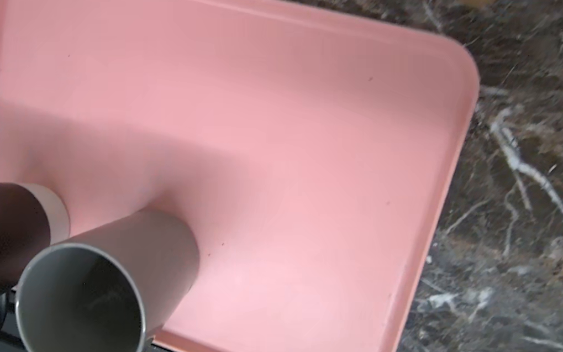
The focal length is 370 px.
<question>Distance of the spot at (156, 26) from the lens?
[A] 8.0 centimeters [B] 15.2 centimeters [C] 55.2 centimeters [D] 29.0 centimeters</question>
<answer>D</answer>
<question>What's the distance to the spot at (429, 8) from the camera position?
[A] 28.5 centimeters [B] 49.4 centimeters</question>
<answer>A</answer>
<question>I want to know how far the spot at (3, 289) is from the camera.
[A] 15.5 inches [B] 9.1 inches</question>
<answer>B</answer>
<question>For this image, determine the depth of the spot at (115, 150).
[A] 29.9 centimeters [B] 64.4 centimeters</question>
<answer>A</answer>
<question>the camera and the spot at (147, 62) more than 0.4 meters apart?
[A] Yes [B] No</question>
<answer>B</answer>
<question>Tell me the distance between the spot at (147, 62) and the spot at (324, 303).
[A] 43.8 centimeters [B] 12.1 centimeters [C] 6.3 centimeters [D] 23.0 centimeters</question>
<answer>D</answer>
